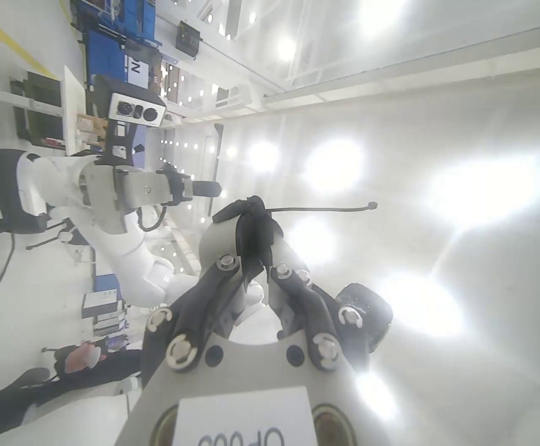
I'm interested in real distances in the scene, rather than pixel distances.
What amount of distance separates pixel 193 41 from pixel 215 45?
53.3cm

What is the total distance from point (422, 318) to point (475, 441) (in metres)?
1.931

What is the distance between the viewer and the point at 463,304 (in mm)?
3322

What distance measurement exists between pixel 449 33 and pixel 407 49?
1.690 ft

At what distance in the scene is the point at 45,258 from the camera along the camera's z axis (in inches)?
104.35

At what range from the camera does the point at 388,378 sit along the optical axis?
3.931m

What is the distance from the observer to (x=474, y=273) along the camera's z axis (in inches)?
126.79

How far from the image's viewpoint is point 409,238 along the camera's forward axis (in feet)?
12.138

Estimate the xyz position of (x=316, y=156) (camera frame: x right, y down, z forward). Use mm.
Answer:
(1428, -1652, 4739)

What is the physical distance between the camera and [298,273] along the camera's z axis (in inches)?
3.65

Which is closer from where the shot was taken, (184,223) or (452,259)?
(452,259)

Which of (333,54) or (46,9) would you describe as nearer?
(46,9)

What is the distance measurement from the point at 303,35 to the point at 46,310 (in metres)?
7.190

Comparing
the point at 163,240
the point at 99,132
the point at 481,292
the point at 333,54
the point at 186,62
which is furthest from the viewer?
the point at 163,240

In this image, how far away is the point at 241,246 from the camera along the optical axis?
0.106 metres

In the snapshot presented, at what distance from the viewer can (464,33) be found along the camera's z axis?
8.927 ft

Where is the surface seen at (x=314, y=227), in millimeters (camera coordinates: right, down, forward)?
(1405, 158, 4761)
